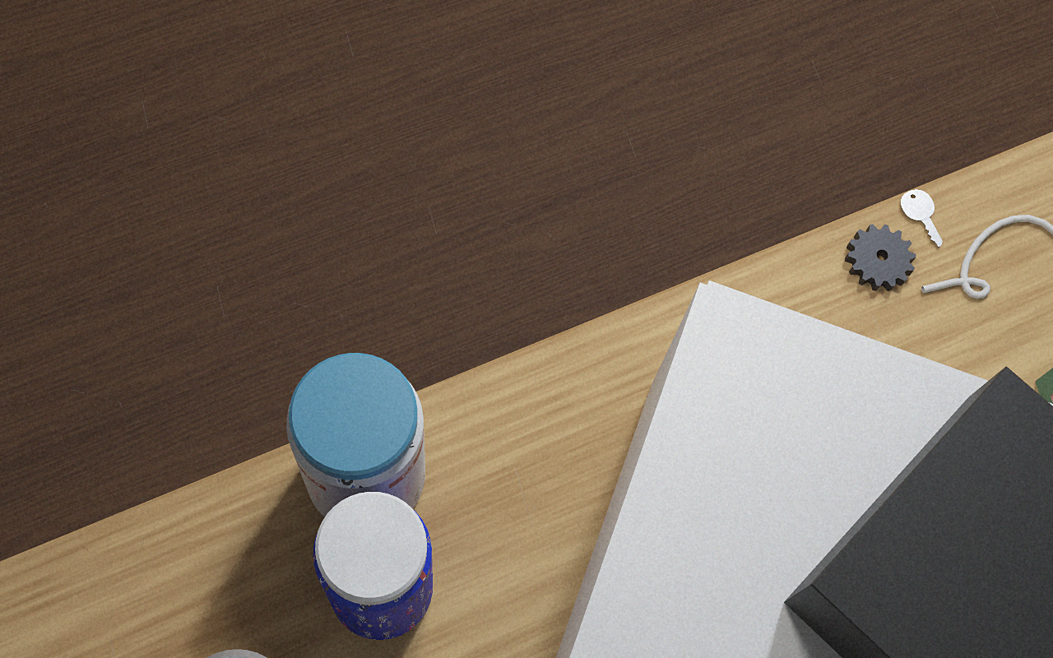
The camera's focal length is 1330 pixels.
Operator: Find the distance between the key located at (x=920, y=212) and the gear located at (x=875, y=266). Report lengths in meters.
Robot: 0.065 meters
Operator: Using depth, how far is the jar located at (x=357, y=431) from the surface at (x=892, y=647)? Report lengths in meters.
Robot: 0.321 meters
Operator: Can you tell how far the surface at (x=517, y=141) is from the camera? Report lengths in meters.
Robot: 1.943 meters
